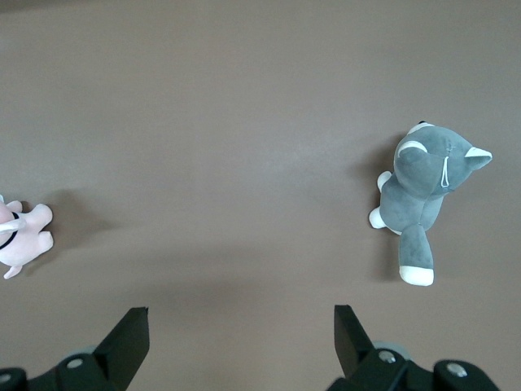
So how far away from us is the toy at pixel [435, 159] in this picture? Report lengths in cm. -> 47
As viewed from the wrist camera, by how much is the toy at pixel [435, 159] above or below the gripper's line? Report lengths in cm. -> up: 8
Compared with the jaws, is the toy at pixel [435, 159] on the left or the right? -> right
